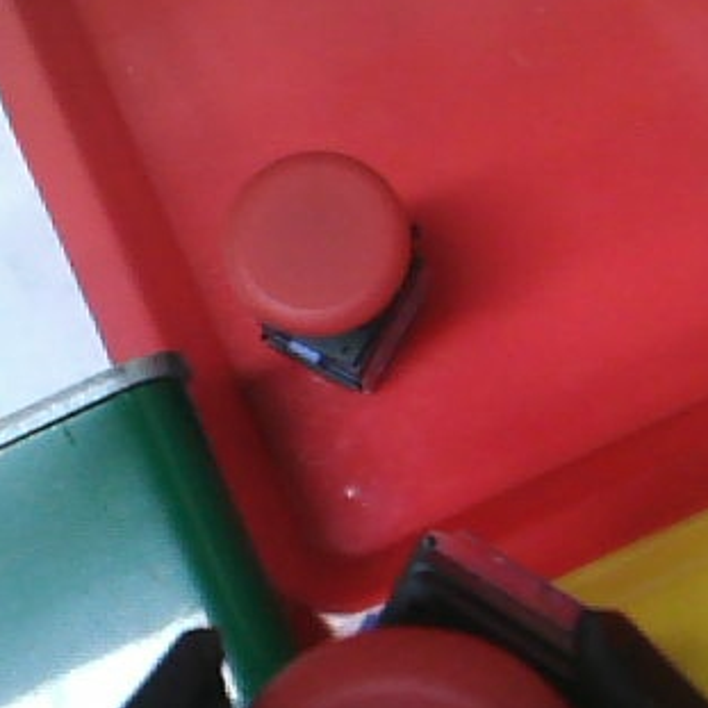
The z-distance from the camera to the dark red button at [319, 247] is 22.4 centimetres.
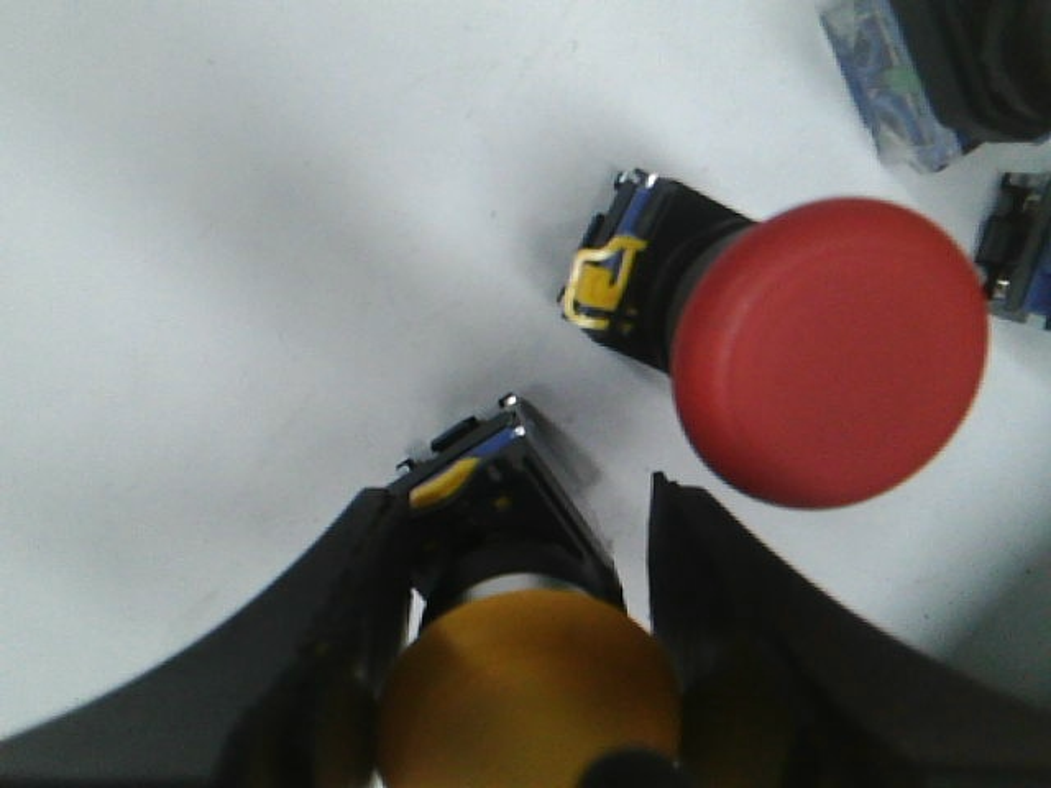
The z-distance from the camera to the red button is 9.2 centimetres.
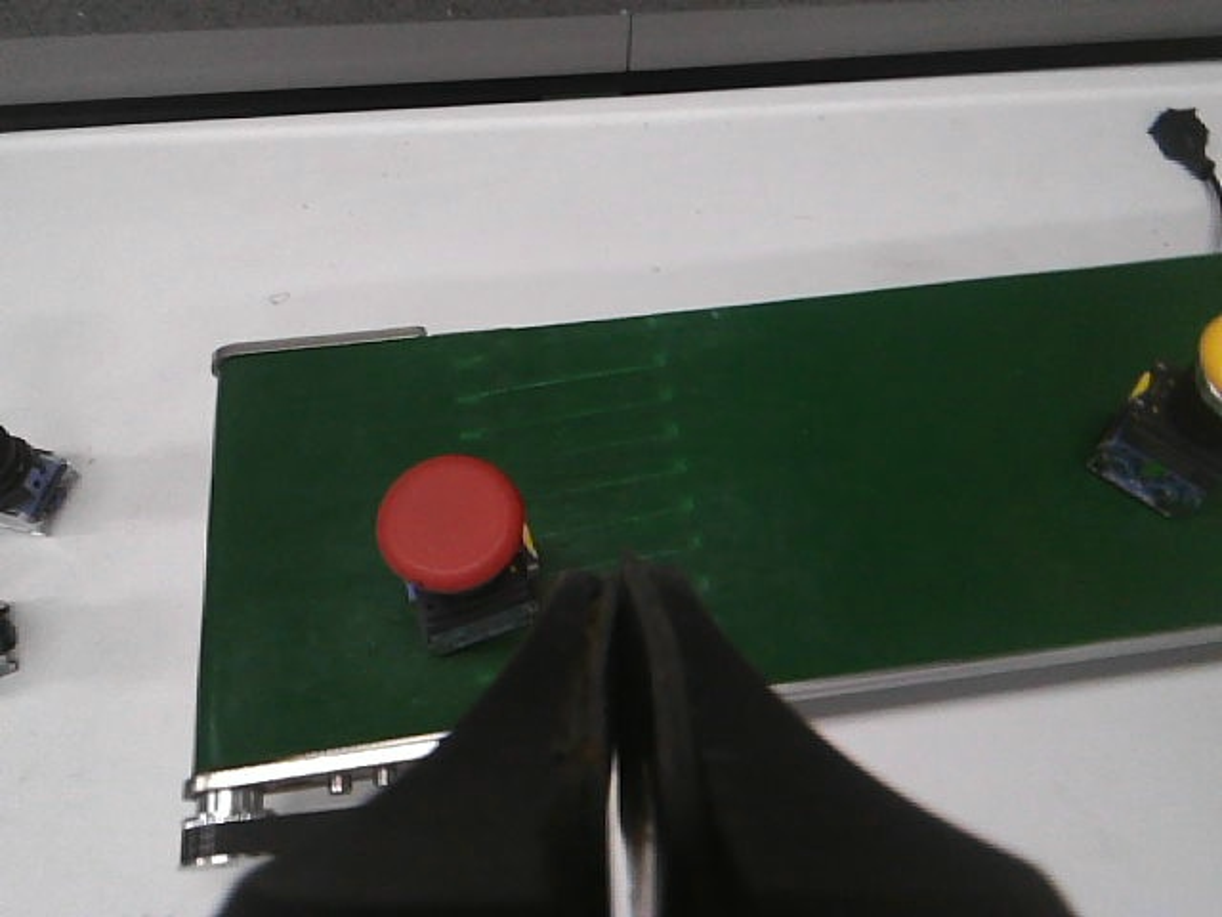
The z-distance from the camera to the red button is 26.8 centimetres.
